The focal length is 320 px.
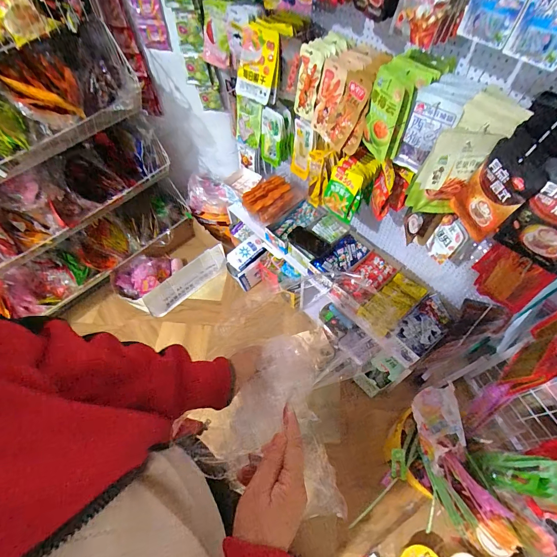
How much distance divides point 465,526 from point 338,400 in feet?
1.603

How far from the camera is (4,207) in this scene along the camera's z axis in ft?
3.475

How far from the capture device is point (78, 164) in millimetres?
1120

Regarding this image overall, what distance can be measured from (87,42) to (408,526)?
5.930 ft

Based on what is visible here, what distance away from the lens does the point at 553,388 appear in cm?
103.0

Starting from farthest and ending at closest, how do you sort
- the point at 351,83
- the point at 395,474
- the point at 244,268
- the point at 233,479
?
1. the point at 244,268
2. the point at 395,474
3. the point at 351,83
4. the point at 233,479

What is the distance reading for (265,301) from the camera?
142.4cm

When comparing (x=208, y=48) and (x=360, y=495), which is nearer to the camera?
(x=208, y=48)

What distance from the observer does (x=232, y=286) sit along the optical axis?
4.739ft

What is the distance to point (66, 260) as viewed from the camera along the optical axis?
4.435 feet

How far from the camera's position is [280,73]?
33.38 inches

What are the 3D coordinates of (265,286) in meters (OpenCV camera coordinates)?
(-0.056, 0.034, 1.402)

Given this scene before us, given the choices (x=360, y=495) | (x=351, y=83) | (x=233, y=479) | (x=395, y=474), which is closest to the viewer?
(x=233, y=479)

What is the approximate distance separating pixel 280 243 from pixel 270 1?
0.692 meters

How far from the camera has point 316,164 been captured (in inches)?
36.98

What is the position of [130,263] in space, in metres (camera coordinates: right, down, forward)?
(-0.663, -0.065, 1.419)

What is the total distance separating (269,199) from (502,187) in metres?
0.783

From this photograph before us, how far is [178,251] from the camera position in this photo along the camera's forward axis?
5.134 ft

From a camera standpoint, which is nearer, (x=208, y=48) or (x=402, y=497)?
(x=208, y=48)

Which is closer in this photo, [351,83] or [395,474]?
[351,83]

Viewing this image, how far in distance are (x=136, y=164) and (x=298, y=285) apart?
2.618 ft

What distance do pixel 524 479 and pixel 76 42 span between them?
5.354 feet

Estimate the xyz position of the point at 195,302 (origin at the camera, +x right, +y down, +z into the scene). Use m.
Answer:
(-0.387, 0.113, 1.469)
